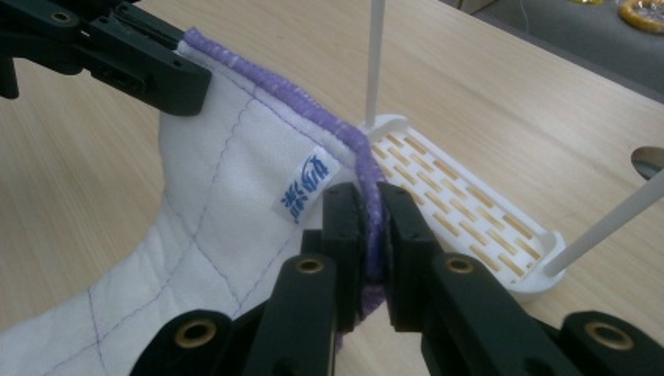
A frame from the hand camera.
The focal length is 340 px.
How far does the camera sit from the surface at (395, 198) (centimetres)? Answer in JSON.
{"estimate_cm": 9.1}

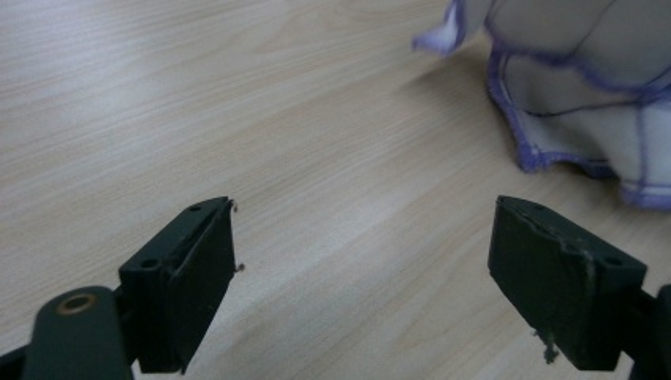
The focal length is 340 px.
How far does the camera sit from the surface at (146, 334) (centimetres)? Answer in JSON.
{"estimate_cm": 6.6}

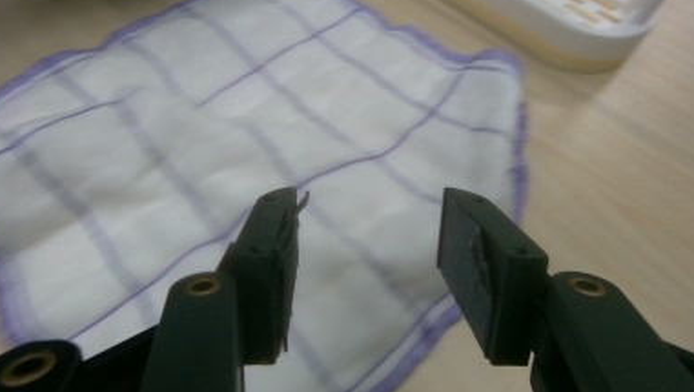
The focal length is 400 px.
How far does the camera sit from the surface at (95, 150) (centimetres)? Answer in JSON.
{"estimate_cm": 19.9}

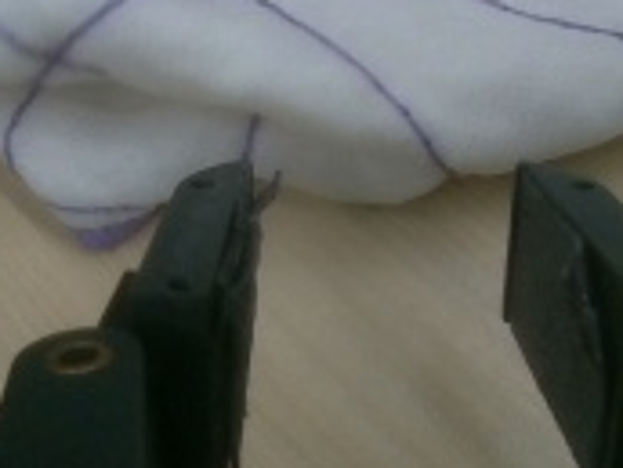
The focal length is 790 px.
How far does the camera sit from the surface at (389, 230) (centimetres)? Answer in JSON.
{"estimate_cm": 15.1}

